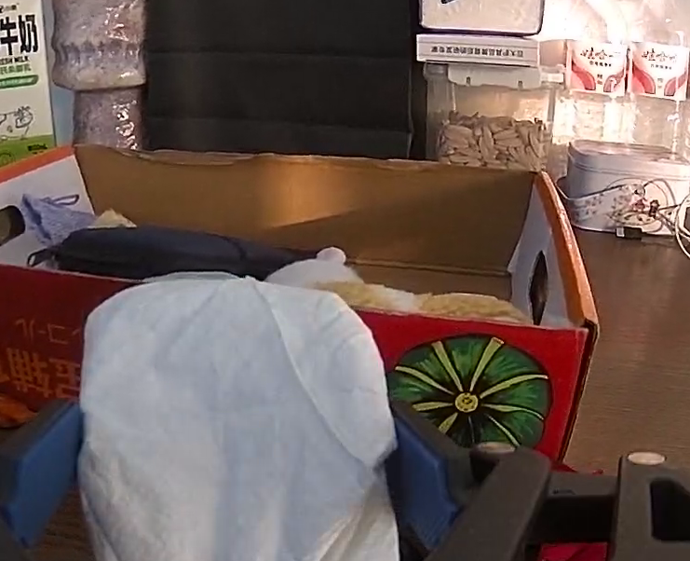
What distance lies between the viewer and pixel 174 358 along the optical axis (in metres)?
0.140

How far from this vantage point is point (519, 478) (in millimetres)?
91

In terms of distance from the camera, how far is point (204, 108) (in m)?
0.628

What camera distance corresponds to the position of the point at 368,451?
12.5 centimetres

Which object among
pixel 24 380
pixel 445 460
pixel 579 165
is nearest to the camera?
pixel 445 460

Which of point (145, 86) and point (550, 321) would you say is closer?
point (550, 321)

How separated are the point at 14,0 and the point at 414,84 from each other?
39.3cm

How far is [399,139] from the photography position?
58.6cm

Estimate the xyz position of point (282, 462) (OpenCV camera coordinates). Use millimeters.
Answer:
(-11, 34, 125)

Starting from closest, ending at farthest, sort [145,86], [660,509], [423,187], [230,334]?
1. [660,509]
2. [230,334]
3. [423,187]
4. [145,86]

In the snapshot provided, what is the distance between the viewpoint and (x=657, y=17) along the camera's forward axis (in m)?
0.574

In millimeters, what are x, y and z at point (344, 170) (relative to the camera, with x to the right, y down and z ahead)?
(0, -70, 437)

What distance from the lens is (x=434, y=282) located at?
428 mm

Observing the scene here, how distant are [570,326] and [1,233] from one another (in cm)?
32.9

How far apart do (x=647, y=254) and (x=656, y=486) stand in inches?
18.05

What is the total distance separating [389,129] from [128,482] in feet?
1.645

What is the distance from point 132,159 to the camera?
461 mm

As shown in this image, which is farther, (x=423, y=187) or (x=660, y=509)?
(x=423, y=187)

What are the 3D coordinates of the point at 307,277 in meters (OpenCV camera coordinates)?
(-0.015, -0.001, 0.280)

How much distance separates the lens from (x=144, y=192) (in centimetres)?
46.9

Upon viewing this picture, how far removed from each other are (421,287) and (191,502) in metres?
0.311

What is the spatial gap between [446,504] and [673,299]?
379mm

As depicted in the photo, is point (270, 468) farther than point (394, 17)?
No
